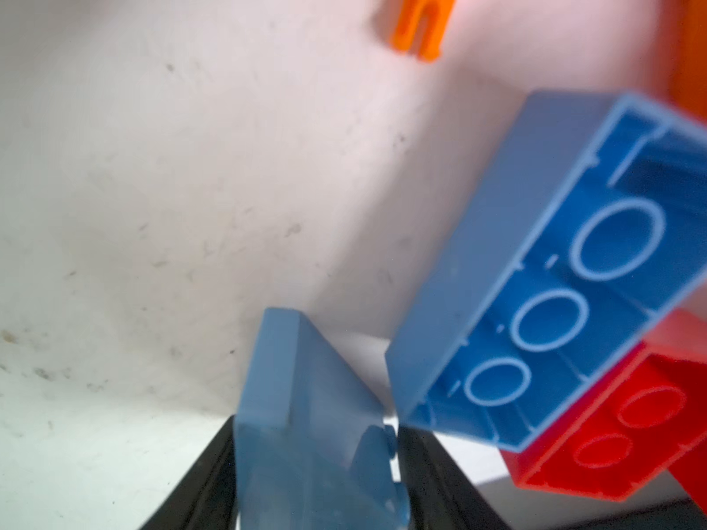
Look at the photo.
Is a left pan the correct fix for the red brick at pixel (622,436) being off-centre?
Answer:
no
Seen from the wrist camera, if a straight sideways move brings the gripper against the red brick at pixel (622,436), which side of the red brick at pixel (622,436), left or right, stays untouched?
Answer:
right
